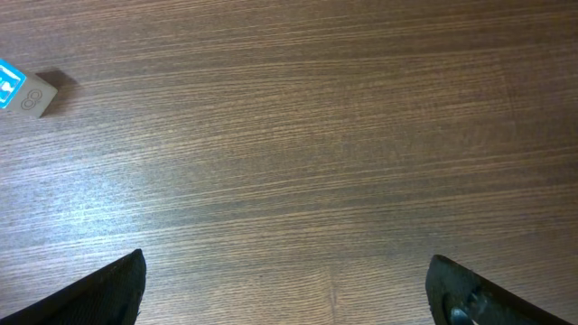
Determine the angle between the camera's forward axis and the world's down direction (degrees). 6
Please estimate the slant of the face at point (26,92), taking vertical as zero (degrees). 1
